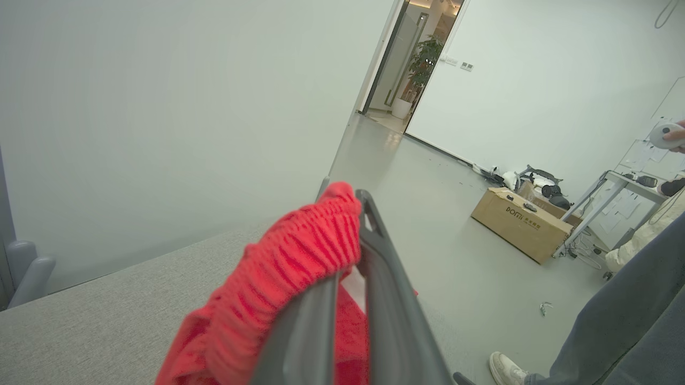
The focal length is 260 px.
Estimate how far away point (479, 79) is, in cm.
350.7
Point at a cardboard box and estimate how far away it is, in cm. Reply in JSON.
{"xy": [519, 222], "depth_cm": 181.3}
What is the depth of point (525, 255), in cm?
179.3
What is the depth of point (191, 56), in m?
0.536
